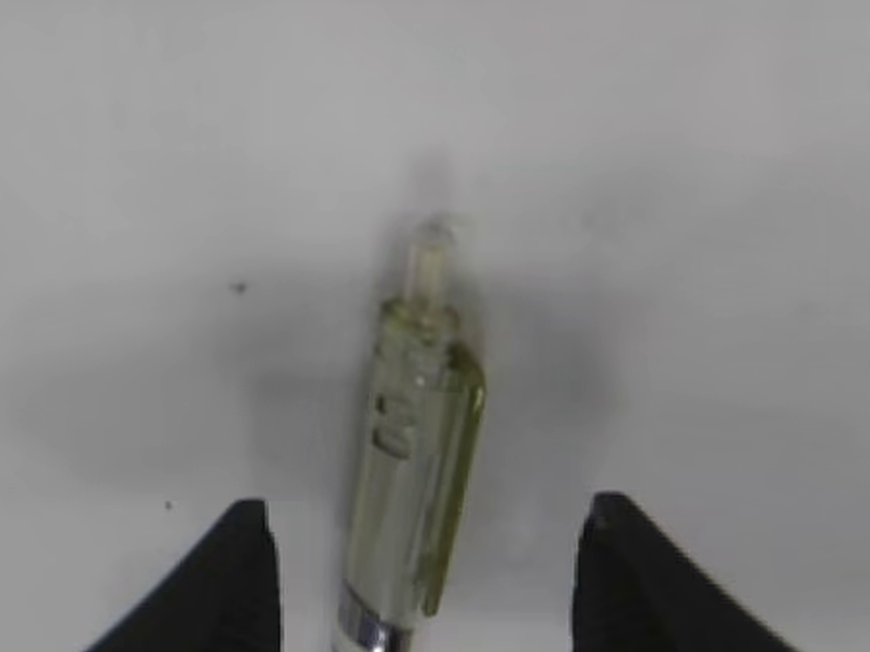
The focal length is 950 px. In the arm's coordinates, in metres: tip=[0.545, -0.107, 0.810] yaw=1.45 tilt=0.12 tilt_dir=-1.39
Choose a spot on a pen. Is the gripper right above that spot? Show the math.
Pen: at (418, 422)
Where the gripper would land: (428, 478)
Offset right in the image ≈ -0.002 m
Offset up in the image ≈ 0.009 m
Image right, in the arm's axes = (cos(yaw), sin(yaw)) = (cos(1.45), sin(1.45)) = (0.121, 0.993)
Image up, in the arm's axes = (-sin(yaw), cos(yaw)) = (-0.993, 0.121)
Move = offset right * image right + offset up * image up = -0.002 * (0.121, 0.993) + 0.009 * (-0.993, 0.121) = (-0.009, -0.001) m
New position = tip + move = (0.545, -0.107) + (-0.009, -0.001) = (0.536, -0.108) m
Length of the move = sqrt((-0.009)^2 + (-0.001)^2) = 0.009 m
Lined up (within 0.02 m)? 0.009 < 0.02, so yes
